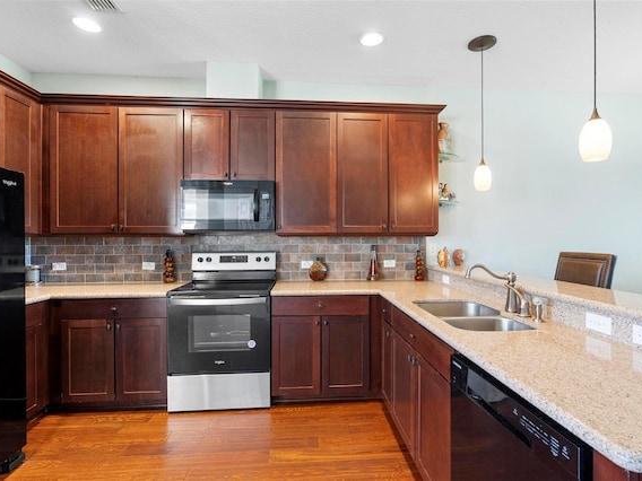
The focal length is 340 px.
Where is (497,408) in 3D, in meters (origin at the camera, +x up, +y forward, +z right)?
(-0.51, 1.02, 0.54)

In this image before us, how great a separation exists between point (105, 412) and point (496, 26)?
390 centimetres

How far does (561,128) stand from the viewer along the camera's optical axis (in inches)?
131

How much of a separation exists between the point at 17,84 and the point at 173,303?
191cm

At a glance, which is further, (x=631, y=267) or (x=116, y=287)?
(x=631, y=267)

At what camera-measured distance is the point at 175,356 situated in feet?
8.15

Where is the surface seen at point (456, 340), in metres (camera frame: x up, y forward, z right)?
(-0.38, 1.29, 0.52)

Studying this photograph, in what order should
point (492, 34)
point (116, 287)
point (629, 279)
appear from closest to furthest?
point (492, 34)
point (116, 287)
point (629, 279)

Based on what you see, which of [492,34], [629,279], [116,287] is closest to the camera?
[492,34]

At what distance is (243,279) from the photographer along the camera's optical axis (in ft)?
10.0

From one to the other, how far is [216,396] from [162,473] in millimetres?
640

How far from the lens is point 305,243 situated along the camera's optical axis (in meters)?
3.14

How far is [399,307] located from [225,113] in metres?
2.05

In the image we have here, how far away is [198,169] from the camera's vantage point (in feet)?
9.12

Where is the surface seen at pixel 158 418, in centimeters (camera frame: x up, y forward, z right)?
(-126, 245, -115)

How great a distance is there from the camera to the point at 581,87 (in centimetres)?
322

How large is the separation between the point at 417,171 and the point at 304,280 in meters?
1.40

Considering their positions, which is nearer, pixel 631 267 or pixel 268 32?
pixel 268 32

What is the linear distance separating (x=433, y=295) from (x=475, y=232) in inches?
50.7

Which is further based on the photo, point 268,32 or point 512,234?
point 512,234

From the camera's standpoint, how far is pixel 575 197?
11.0 feet

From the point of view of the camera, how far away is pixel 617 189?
3381 mm

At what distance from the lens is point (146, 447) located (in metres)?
2.11
